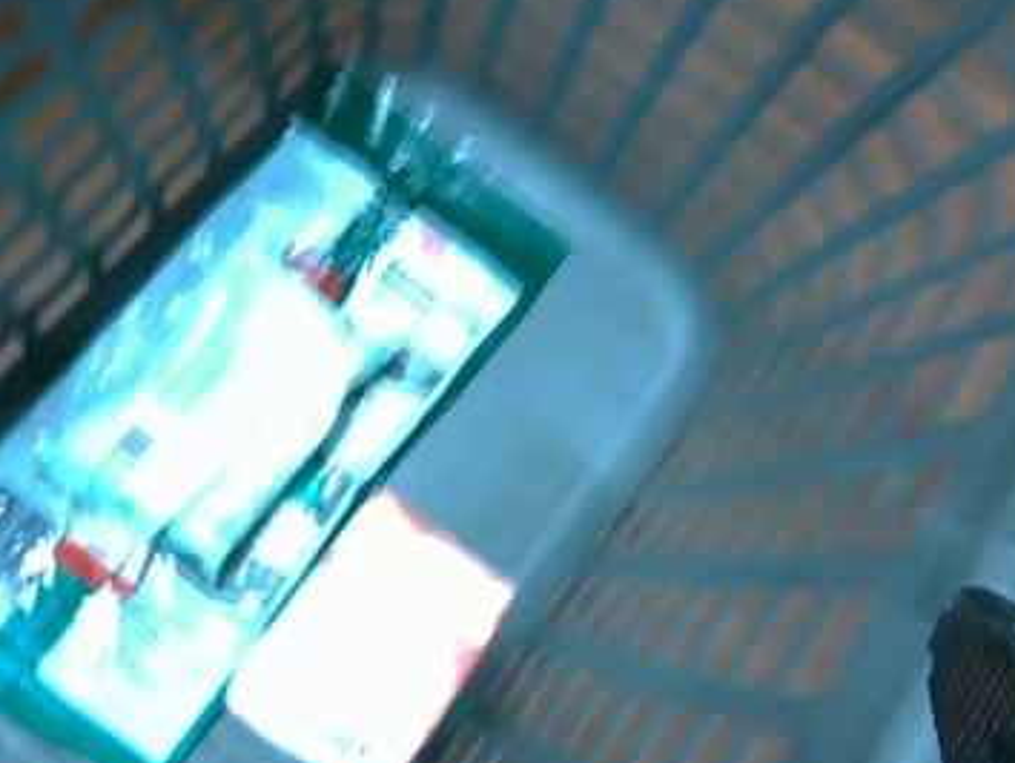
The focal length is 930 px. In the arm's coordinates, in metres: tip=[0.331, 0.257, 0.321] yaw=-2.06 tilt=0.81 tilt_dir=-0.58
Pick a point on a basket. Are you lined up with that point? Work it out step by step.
Basket: pixel (887, 53)
Where the gripper would land if lowered vertically: (390, 646)
Offset right in the picture ~ 0.141 m
Offset up in the picture ~ 0.170 m
Picture right, in the arm's axes = (cos(yaw), sin(yaw)) = (cos(-2.06), sin(-2.06)) = (-0.470, -0.883)
Picture up, in the arm's axes = (-sin(yaw), cos(yaw)) = (0.883, -0.470)
Move = offset right * picture right + offset up * picture up = 0.141 * (-0.470, -0.883) + 0.170 * (0.883, -0.470) = (0.084, -0.204) m
Goal = tip + move = (0.331, 0.257) + (0.084, -0.204) = (0.415, 0.053) m
Length of the move = sqrt(0.084**2 + (-0.204)**2) = 0.221 m
Lined up (within 0.02 m)? 0.221 >= 0.02, so no
